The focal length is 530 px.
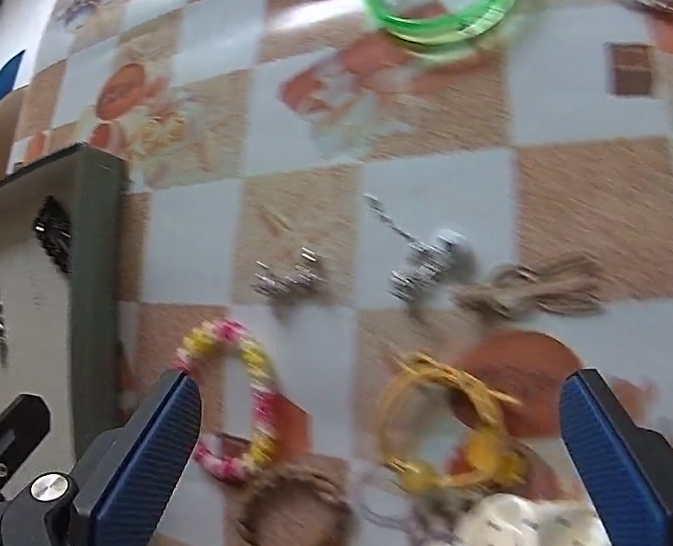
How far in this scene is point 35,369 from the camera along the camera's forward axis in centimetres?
31.8

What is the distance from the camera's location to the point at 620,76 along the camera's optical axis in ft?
0.60

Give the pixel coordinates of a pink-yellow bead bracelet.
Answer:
[237,400]

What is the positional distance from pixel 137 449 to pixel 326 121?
7.46 inches

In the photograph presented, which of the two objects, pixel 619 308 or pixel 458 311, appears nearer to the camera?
pixel 619 308

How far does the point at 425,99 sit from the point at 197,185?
0.13 m

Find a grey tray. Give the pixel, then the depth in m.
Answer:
(94,253), 0.279 m

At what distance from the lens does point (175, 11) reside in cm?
31.3

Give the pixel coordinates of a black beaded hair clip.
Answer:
(53, 235)

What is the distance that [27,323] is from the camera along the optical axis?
0.33 m

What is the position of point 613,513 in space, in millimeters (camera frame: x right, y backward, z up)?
(49, -79, -44)

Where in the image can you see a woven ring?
(294, 525)

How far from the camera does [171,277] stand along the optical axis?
0.900 ft

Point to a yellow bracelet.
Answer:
(445,430)

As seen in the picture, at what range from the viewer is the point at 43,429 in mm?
183

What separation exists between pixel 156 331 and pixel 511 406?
0.605 feet

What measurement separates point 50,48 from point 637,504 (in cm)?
49.6

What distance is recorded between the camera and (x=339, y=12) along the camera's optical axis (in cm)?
25.2

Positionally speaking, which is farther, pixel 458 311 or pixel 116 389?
pixel 116 389

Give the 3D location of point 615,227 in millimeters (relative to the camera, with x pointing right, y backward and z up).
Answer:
(104, -179, 16)

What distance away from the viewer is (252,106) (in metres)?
0.27

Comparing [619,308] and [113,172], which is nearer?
[619,308]

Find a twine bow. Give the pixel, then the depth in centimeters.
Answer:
(532,292), 19.1 centimeters
